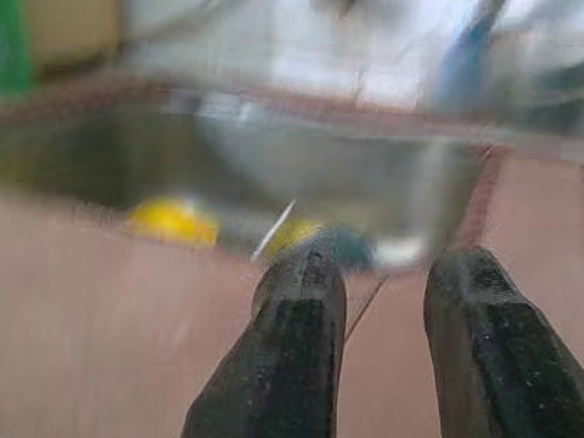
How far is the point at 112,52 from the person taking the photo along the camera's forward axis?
736 millimetres

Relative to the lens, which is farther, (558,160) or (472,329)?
(558,160)

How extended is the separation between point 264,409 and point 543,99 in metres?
0.484

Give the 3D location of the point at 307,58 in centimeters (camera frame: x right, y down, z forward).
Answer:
(1.9, -18.5, 67.4)

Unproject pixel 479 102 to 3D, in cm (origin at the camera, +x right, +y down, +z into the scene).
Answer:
(18.3, -11.3, 55.6)

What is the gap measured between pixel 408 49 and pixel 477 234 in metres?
0.351

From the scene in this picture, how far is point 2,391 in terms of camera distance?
193mm

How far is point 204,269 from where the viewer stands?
273 mm

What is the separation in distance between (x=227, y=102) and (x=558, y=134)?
0.337 m

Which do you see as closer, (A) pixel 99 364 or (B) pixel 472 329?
(B) pixel 472 329

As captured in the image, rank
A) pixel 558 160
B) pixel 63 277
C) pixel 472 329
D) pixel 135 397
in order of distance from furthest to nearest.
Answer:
pixel 558 160, pixel 63 277, pixel 135 397, pixel 472 329

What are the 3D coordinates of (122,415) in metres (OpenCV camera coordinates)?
(-0.053, 0.062, 0.184)

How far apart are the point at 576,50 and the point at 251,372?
0.493 m

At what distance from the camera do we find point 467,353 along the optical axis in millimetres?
71

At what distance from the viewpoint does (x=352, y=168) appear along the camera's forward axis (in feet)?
1.952

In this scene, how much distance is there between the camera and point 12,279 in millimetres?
258

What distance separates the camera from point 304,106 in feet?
2.037

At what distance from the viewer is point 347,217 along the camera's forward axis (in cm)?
61.7

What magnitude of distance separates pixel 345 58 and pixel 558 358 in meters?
0.624

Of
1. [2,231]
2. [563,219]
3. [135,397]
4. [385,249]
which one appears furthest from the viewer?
[385,249]

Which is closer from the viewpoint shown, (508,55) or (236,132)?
(508,55)

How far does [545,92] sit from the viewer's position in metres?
0.476

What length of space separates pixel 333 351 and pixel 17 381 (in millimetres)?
163
